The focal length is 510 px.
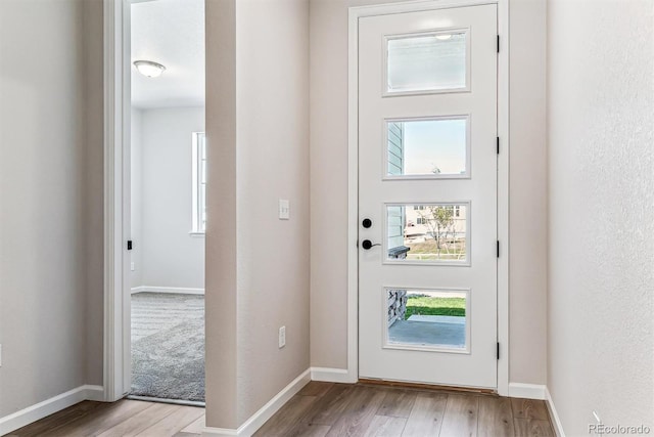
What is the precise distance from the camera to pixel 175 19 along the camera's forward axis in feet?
13.1

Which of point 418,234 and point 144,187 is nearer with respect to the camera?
point 418,234

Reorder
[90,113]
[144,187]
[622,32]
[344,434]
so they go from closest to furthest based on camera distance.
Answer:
[622,32] → [344,434] → [90,113] → [144,187]

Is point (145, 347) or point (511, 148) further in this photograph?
point (145, 347)

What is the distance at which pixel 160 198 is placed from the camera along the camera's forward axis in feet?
23.3

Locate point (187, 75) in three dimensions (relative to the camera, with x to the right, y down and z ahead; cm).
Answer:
(-152, -156, 553)

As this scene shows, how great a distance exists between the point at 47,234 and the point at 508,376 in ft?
8.64

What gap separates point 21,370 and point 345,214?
6.30 ft

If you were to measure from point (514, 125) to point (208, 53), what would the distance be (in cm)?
175

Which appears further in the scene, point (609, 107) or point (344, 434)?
point (344, 434)

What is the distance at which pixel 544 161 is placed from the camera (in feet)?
9.37

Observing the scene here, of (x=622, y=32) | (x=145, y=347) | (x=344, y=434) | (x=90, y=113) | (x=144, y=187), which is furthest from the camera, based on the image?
(x=144, y=187)

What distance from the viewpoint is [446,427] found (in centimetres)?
247

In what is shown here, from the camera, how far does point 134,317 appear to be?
5234mm

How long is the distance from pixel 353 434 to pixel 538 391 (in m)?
1.18

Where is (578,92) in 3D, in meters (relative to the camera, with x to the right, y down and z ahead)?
(0.92, -0.46, 1.85)

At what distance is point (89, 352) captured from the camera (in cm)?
283

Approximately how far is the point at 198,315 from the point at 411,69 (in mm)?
3471

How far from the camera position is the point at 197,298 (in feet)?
21.4

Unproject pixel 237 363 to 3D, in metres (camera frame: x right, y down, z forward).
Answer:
(-0.40, 0.65, 2.26)

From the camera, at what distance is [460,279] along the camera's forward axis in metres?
3.02

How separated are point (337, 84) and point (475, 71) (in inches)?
33.2

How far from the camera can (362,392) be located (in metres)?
2.98
